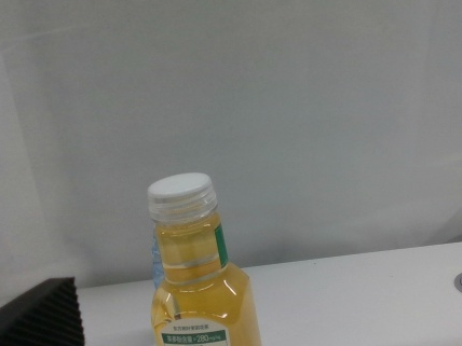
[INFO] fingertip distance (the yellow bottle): 179mm
